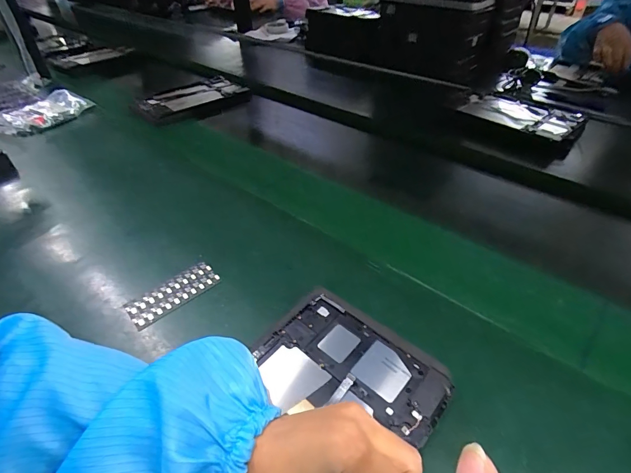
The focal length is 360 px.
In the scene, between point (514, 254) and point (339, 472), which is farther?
point (514, 254)

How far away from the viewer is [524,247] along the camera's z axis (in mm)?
475

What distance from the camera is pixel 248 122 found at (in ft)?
2.59

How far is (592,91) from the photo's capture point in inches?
34.58

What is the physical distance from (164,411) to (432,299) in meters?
0.28

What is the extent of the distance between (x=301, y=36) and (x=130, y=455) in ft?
4.86

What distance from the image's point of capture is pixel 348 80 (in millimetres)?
1074

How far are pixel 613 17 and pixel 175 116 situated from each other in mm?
1086

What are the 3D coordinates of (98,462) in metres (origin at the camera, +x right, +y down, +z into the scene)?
(-0.133, 0.139, 0.223)

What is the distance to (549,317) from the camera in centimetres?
39.3

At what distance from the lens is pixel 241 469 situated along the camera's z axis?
0.701 feet

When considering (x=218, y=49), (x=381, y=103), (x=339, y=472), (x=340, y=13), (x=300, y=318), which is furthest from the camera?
(x=218, y=49)

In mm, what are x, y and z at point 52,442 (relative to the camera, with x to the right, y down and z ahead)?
(-172, 135, 238)

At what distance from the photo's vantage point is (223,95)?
871 millimetres

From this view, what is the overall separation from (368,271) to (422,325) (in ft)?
0.28

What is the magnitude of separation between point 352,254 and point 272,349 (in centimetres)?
16.6

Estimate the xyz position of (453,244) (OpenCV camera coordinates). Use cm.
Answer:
(17.2, 1.0, 45.3)

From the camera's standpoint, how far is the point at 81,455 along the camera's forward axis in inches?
8.76

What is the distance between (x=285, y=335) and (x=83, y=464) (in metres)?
0.17

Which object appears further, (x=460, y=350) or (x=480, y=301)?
(x=480, y=301)

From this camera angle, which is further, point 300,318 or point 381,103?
point 381,103

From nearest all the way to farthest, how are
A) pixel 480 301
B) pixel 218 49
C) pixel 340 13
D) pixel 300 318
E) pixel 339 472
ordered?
pixel 339 472
pixel 300 318
pixel 480 301
pixel 340 13
pixel 218 49

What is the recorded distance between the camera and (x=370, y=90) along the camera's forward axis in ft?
3.49
